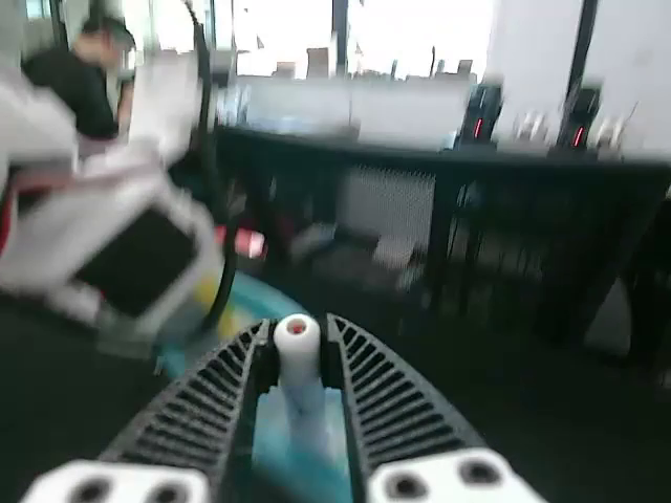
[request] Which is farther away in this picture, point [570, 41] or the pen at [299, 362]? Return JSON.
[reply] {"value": "point [570, 41]"}
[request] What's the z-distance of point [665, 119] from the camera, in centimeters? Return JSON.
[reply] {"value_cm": 186.5}
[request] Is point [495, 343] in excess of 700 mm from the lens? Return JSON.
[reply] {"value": false}
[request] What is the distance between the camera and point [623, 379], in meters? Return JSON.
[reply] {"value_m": 0.378}
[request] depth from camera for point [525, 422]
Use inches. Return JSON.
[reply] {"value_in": 13.5}
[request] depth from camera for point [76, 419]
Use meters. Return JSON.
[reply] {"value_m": 0.360}
